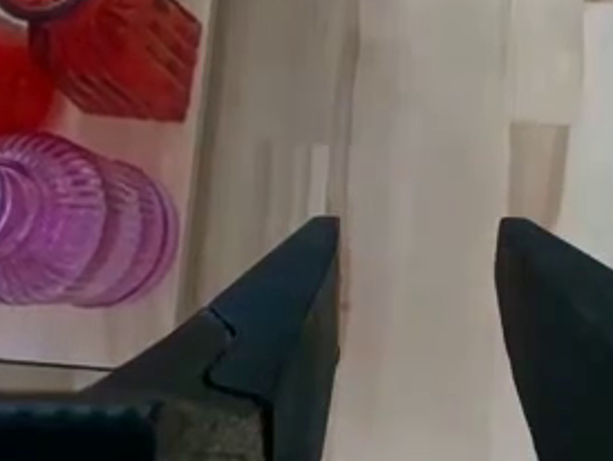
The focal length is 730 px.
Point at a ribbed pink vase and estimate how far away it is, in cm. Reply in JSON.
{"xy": [41, 218], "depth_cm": 23.3}
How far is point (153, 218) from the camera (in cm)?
30.5
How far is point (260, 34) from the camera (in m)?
0.402
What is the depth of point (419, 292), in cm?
36.8
